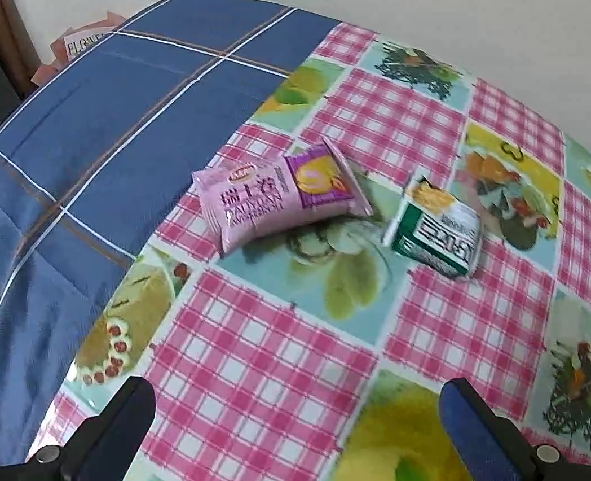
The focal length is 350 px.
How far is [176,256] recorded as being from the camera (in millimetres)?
223

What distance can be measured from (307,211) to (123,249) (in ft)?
0.427

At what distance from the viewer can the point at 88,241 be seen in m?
0.224

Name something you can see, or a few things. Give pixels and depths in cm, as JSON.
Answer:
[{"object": "pink snack packet", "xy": [273, 199], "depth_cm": 20.8}, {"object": "green-and-silver packet", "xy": [438, 232], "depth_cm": 21.3}]

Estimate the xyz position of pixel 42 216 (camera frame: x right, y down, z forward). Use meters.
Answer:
(-0.207, -0.027, 0.231)

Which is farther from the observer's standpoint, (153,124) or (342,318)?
(153,124)

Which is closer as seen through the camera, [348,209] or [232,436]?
[232,436]

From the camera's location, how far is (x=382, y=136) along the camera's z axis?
0.914ft

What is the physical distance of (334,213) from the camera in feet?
0.742

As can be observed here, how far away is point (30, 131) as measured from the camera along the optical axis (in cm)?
27.8

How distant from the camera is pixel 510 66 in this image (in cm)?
30.9

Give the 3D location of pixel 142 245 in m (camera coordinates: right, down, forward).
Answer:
(-0.106, 0.001, 0.226)

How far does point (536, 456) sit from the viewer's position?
0.188 ft

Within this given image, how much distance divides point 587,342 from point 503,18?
0.339 m

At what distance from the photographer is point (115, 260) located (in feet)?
0.719

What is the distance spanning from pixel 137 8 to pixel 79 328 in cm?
61.9

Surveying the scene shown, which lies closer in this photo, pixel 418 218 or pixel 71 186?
pixel 418 218

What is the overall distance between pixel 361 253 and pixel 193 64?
0.877 feet
